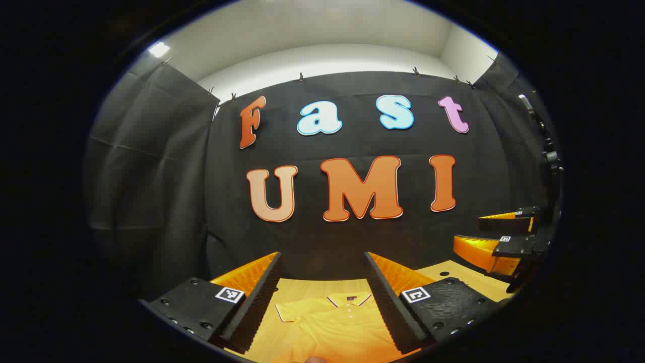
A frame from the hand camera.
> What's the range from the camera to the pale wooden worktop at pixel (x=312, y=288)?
I'd estimate 0.675 m.
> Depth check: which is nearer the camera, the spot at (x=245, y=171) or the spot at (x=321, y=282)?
The spot at (x=321, y=282) is closer.
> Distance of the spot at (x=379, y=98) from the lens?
The depth is 0.785 m.
